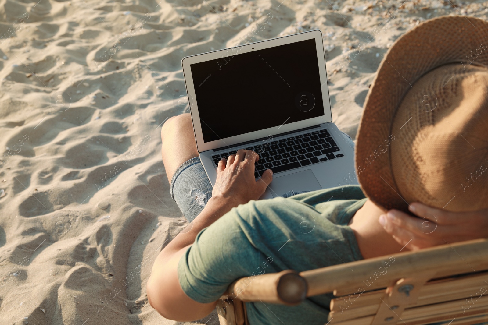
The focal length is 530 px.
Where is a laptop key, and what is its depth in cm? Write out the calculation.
Location: (282, 167)
Endpoints: (259, 173), (299, 164)
Apparent span = √((299 - 259)² + (173 - 164)²) = 41 px
Physical span ≈ 8.5 cm
Distance = focal length × physical span / apparent span = 530 × 8.5 / 41 = 109.9 cm
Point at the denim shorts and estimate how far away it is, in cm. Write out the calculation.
Location: (200, 186)
Endpoints: (171, 194), (353, 148)
Apparent span = √((353 - 171)² + (194 - 148)²) = 188 px
Physical span ≈ 37.4 cm
Distance = focal length × physical span / apparent span = 530 × 37.4 / 188 = 105.4 cm
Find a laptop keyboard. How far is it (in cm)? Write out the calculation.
Location: (291, 152)
Endpoints: (214, 163), (338, 146)
Apparent span = √((338 - 214)² + (163 - 146)²) = 125 px
Physical span ≈ 26.1 cm
Distance = focal length × physical span / apparent span = 530 × 26.1 / 125 = 110.7 cm
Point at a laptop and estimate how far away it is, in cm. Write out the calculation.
Location: (269, 112)
Endpoints: (195, 55), (356, 182)
Apparent span = √((356 - 195)² + (182 - 55)²) = 205 px
Physical span ≈ 43.0 cm
Distance = focal length × physical span / apparent span = 530 × 43.0 / 205 = 111.2 cm
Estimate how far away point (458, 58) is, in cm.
66.2
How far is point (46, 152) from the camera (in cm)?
146.9
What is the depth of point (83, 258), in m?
1.172
